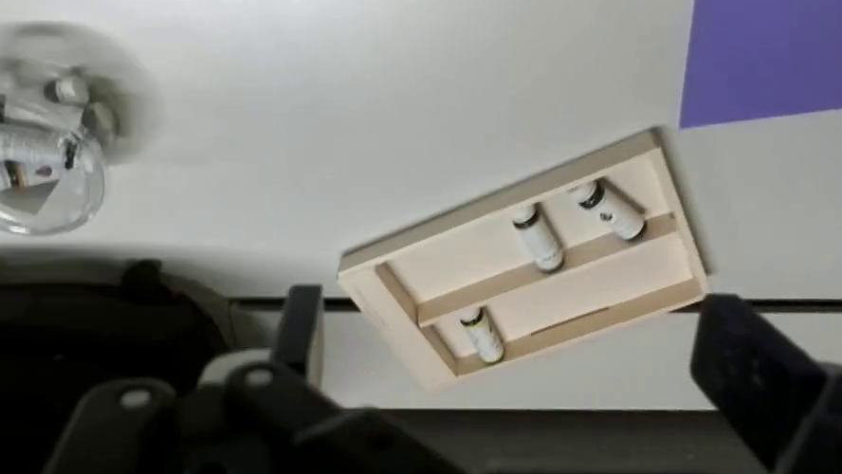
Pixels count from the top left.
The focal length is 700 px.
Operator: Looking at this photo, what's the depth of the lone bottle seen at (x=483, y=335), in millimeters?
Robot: Around 662 mm.
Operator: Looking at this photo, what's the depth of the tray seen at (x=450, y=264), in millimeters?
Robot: Around 633 mm.
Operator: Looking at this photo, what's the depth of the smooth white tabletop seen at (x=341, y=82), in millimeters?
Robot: Around 519 mm.
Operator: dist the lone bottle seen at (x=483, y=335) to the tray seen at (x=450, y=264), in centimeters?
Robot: Around 8.1 cm.
